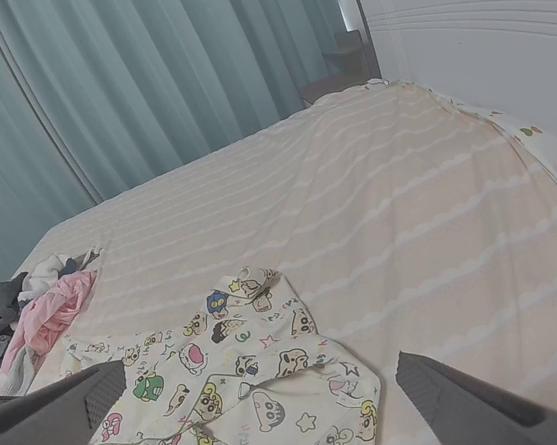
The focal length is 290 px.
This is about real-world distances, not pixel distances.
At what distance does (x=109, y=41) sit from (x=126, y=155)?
641mm

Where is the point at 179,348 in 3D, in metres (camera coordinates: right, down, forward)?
(-0.156, 0.203, 0.428)

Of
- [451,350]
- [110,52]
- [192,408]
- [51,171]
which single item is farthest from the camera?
[51,171]

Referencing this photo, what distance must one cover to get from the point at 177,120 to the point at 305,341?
1435mm

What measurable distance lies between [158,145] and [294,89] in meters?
0.822

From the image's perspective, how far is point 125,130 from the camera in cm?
144.1

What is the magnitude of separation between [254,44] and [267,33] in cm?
8.7

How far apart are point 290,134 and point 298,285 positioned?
2.247ft

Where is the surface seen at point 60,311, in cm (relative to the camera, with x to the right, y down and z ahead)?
(-53.9, 22.7, 59.0)

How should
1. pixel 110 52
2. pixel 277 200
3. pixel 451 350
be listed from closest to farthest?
pixel 451 350 → pixel 277 200 → pixel 110 52

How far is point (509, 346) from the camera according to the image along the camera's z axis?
0.241 m

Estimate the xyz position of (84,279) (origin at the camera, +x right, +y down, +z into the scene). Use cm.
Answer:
(-54.1, 16.4, 70.3)

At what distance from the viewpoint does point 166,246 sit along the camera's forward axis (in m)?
0.748

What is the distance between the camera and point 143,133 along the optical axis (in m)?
1.471

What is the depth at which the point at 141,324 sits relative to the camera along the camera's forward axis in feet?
1.723

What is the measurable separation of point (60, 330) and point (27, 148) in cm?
146.3

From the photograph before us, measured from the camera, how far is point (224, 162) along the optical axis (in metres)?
1.112

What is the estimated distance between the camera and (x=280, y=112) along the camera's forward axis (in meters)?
1.567

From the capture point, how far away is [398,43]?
2.901ft

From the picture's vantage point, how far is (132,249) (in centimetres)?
81.7

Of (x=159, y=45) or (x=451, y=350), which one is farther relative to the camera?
(x=159, y=45)

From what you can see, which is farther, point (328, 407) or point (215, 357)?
point (215, 357)

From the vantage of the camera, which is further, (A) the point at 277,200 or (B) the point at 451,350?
(A) the point at 277,200
